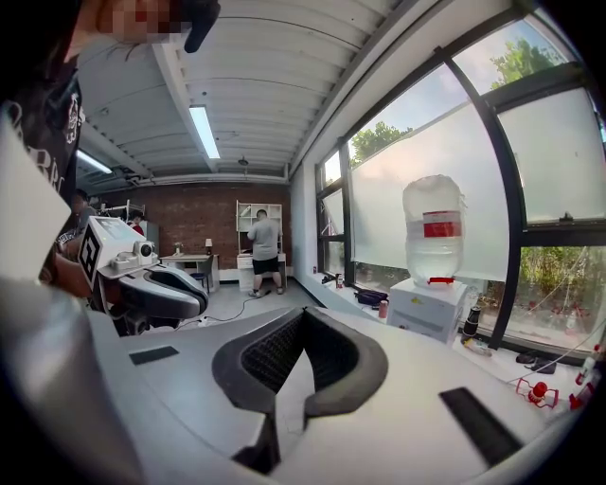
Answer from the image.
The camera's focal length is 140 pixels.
How far from the camera would you say the point at (x=362, y=157) is in feet? Digits only.
5.4
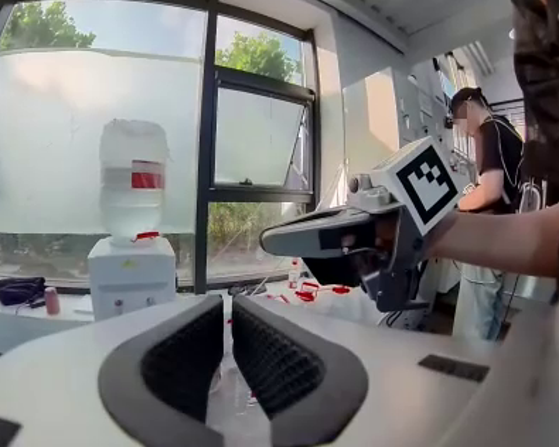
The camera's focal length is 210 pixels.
How far from the camera would you say the point at (x=307, y=105) is in feet? Digits only.
5.4
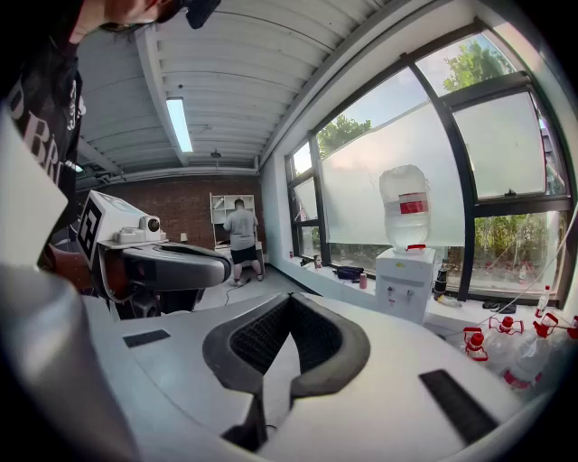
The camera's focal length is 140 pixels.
How far from the camera would you say the point at (x=224, y=186) is in feet? Digits only.
10.5
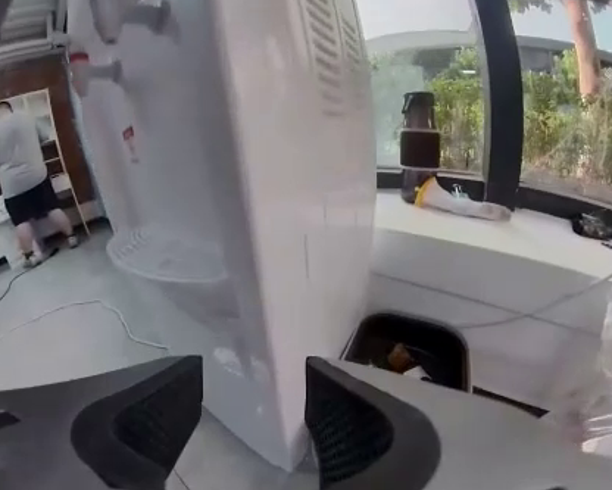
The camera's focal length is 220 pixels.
How far from the camera would you say the point at (x=302, y=119) is in feet? Digits only.
0.5
